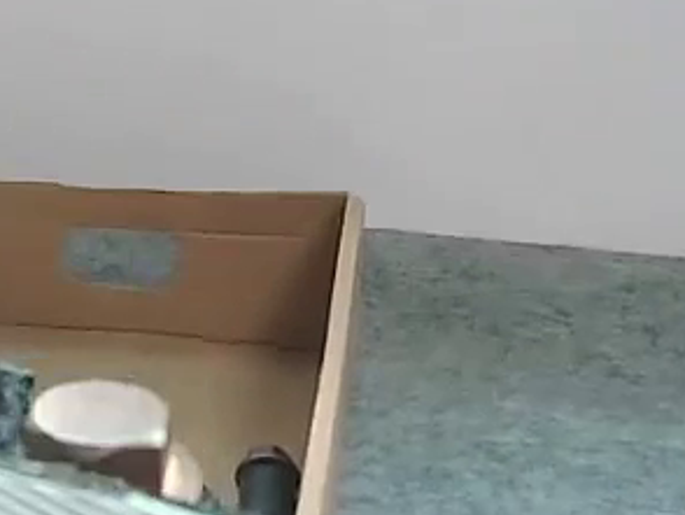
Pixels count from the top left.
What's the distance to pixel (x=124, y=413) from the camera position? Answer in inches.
Looks like 3.9 inches.
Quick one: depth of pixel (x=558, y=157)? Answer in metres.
Estimated at 0.441 metres.
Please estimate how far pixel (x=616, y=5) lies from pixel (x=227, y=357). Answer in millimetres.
About 192 millimetres, straight-line.
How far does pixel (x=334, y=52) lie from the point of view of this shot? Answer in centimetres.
Looks like 43.4 centimetres.
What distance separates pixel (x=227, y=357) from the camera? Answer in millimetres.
387 millimetres, roughly.
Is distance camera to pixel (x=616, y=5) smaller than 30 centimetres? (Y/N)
N
